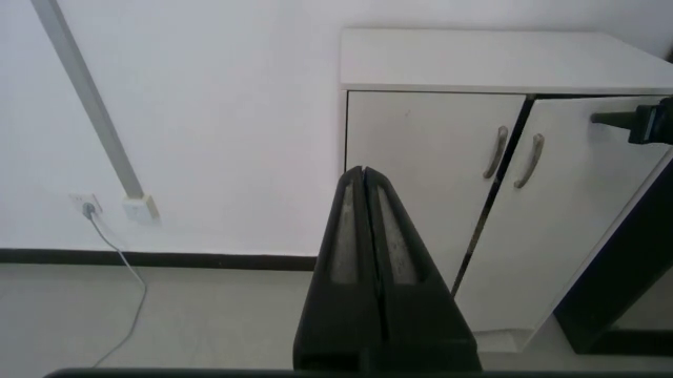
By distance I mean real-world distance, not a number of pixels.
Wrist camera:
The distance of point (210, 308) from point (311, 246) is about 0.339 m.
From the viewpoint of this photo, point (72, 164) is 0.855 m away.
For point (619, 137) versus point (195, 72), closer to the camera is point (619, 137).
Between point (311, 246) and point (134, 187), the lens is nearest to point (134, 187).
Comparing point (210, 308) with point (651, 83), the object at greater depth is point (210, 308).
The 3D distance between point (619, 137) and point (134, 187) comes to 0.997 m.
